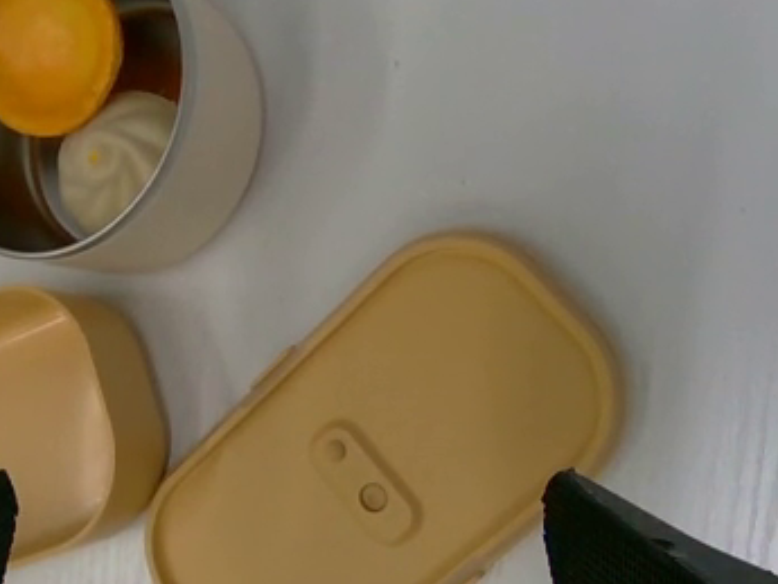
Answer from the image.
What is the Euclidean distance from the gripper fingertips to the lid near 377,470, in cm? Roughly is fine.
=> 16
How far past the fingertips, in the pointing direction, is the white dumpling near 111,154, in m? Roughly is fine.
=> 0.18
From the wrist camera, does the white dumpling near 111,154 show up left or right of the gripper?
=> left
